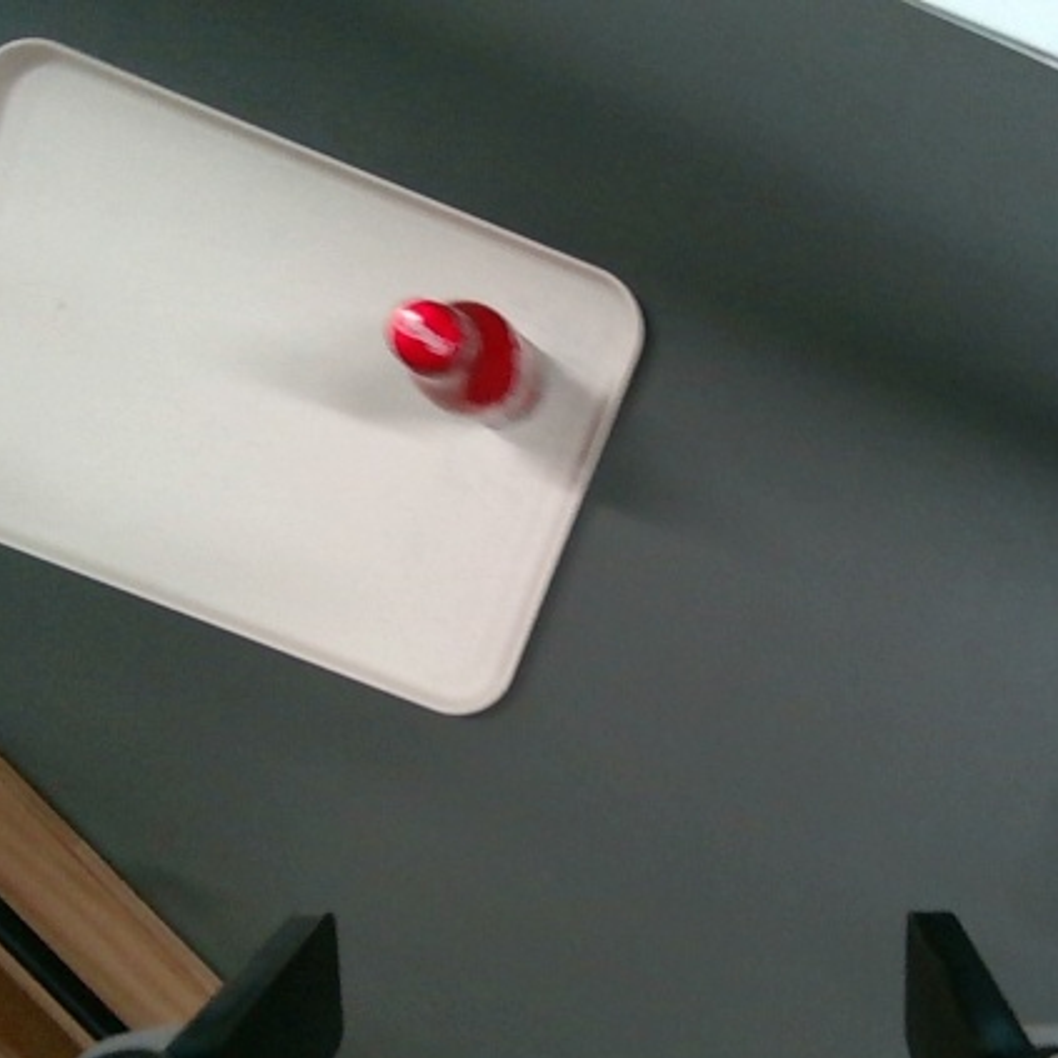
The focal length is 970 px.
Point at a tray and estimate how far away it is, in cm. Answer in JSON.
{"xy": [136, 426], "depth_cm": 54.2}
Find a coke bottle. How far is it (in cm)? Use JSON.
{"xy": [458, 351], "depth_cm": 41.0}
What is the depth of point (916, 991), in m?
0.130
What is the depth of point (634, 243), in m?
0.542
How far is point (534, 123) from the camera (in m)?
0.531
